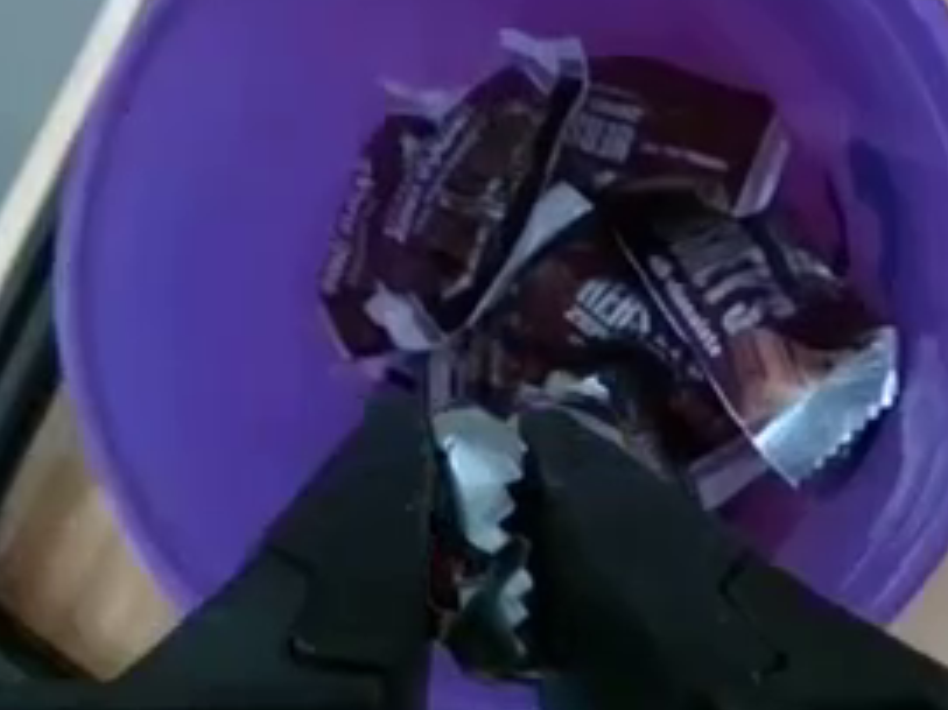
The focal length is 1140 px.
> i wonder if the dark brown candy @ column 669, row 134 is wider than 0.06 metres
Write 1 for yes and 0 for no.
0
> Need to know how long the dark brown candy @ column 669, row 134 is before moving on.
0.041 metres
